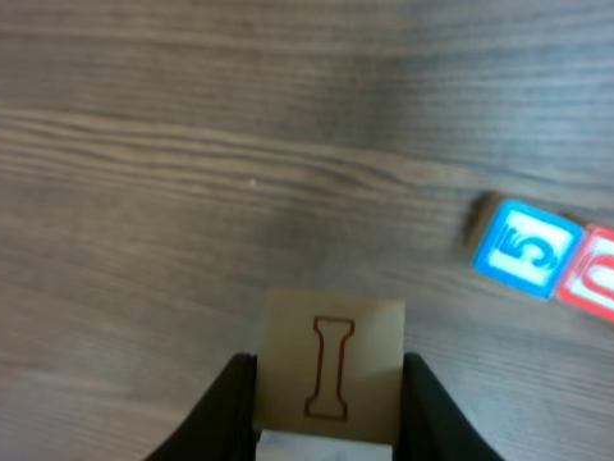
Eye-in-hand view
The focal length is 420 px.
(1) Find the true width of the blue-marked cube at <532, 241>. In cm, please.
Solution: 3.0 cm
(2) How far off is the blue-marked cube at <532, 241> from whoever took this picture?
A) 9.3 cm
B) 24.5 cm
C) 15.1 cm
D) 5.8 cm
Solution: C
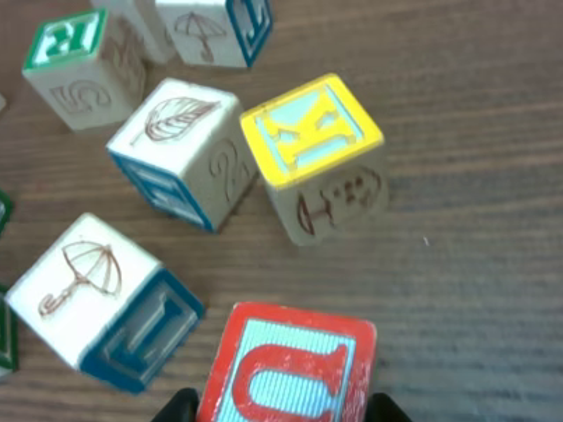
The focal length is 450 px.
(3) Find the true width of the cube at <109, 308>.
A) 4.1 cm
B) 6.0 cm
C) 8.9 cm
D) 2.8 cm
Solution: A
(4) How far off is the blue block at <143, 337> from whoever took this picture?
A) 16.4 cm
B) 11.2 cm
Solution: B
